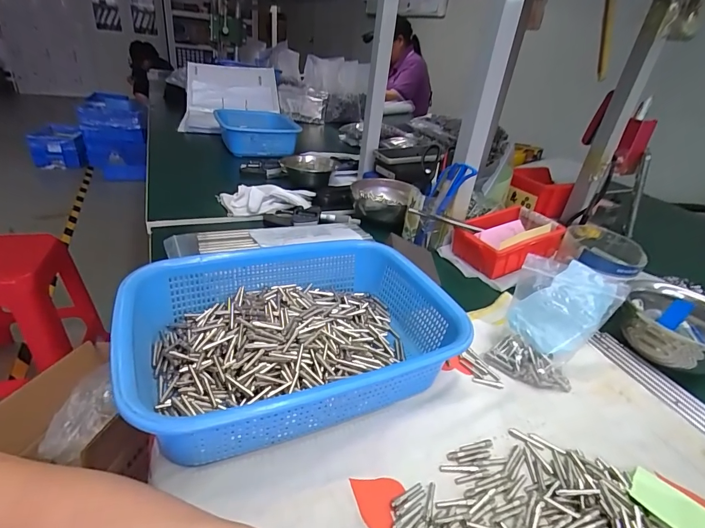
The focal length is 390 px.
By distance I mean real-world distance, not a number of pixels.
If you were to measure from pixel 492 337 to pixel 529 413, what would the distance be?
92 millimetres

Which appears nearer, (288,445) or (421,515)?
(421,515)

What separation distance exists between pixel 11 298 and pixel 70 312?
0.373m

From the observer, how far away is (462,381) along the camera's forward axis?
0.385 meters

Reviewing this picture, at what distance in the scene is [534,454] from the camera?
320mm

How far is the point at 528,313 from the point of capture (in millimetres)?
400

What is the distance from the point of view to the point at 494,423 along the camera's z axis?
13.51 inches

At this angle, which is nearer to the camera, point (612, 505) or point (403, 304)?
point (612, 505)

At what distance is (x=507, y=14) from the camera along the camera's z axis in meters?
0.477

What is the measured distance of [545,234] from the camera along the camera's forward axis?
565mm

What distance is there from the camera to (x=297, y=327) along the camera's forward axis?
382 mm

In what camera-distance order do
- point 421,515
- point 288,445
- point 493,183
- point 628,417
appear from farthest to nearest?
point 493,183 → point 628,417 → point 288,445 → point 421,515

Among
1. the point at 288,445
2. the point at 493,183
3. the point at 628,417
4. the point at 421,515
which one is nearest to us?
the point at 421,515

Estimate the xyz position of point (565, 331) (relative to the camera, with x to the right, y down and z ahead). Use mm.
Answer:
(213, 67, 385)

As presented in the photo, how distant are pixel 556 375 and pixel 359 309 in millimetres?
211

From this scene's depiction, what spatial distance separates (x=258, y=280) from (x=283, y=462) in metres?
0.200

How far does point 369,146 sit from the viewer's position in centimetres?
82.4

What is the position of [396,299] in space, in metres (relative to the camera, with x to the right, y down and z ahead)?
(0.051, 0.042, 0.451)

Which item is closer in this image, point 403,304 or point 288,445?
point 288,445

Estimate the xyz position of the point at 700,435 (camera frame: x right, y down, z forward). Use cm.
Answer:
(31.1, 15.4, 34.5)

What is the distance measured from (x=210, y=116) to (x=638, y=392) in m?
1.340

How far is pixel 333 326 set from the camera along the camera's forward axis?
1.323 feet

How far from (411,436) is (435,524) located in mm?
69
